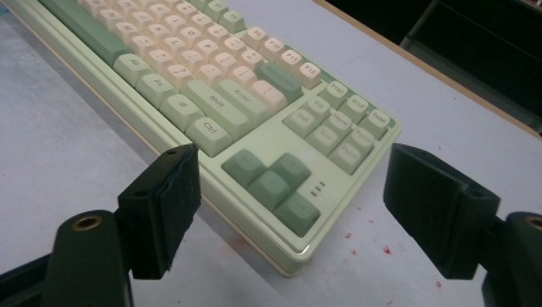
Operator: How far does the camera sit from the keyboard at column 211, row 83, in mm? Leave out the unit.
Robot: 188
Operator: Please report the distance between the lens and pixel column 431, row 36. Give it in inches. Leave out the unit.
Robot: 55.9
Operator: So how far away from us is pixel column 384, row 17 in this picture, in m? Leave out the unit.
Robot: 1.534
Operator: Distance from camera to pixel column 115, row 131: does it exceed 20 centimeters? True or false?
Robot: false
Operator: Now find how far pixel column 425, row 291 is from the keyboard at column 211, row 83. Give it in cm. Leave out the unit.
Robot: 18.9
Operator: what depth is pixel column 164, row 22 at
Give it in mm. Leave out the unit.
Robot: 217
